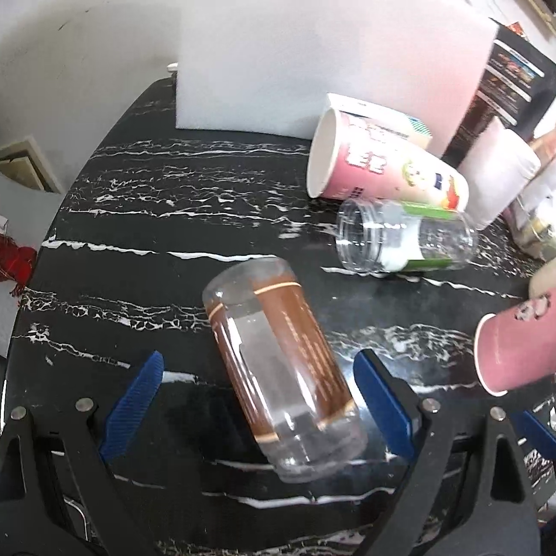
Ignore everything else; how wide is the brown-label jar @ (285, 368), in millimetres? About 54mm.
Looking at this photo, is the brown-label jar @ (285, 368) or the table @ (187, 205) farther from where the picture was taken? The table.
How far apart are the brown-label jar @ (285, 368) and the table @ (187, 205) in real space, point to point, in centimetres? About 17.8cm.
